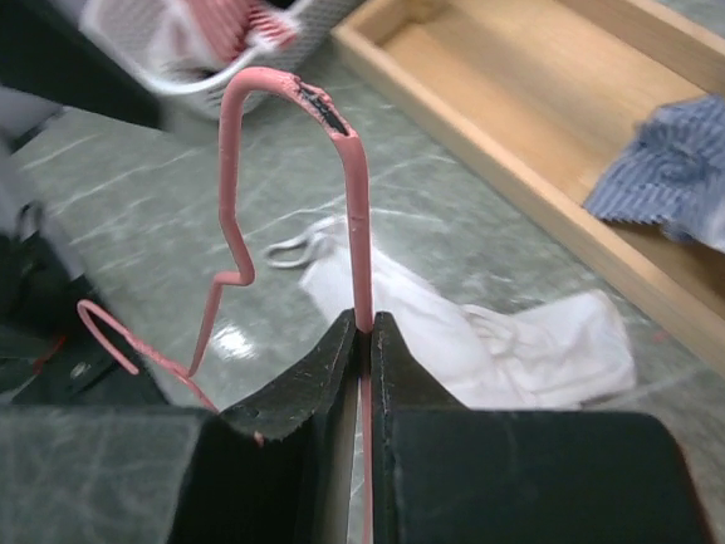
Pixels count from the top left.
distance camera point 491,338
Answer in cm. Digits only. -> 42.4
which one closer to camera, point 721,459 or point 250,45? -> point 721,459
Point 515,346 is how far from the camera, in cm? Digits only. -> 42.2
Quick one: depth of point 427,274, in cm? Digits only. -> 47.3
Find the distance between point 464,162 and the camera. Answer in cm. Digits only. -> 50.3
